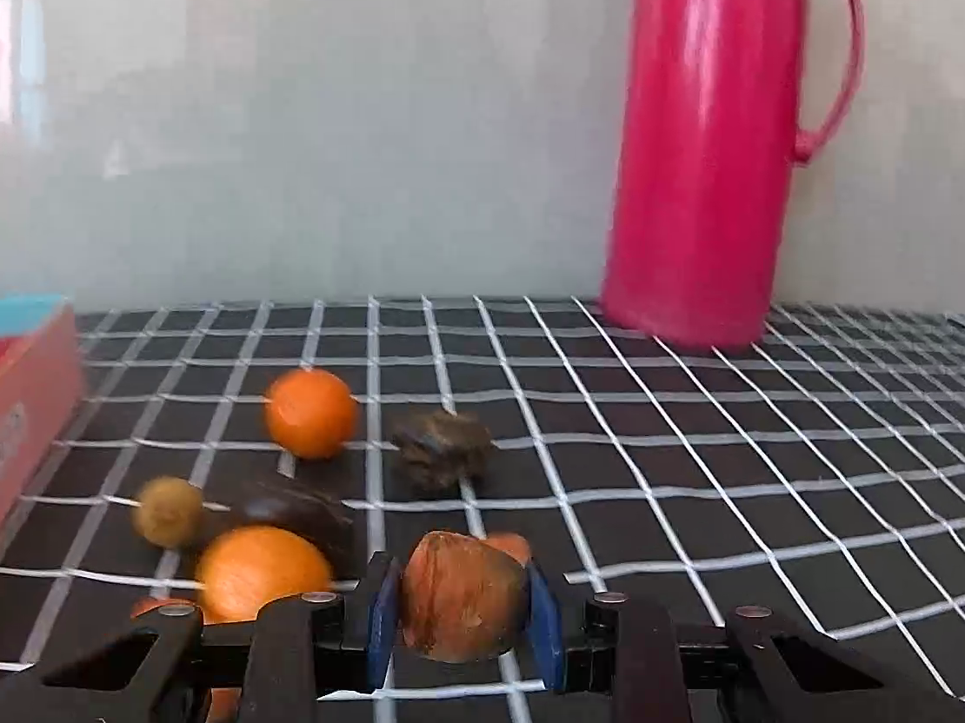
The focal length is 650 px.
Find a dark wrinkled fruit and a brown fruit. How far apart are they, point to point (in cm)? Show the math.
Dark wrinkled fruit: pixel (442, 446), depth ~ 26.0 cm
Brown fruit: pixel (462, 592), depth ~ 11.8 cm
Gap across the image ~ 2.2 cm
Depth gap = 26.0 - 11.8 = 14.2 cm
Total distance = sqrt(gap across the image**2 + depth gap**2) = sqrt(2.2**2 + 14.2**2) = 14.4 cm
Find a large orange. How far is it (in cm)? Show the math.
Position in the image: (312, 411)
Edge pixels: (265, 414), (356, 414)
Span in pixels = 356 - 265 = 91 px
Real span ~ 4.0 cm
Depth = focal length * real span / span in pixels = 650 * 4.0 / 91 = 28.6 cm
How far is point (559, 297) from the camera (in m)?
0.509
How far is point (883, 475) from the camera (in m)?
0.299
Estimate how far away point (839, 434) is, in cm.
33.5
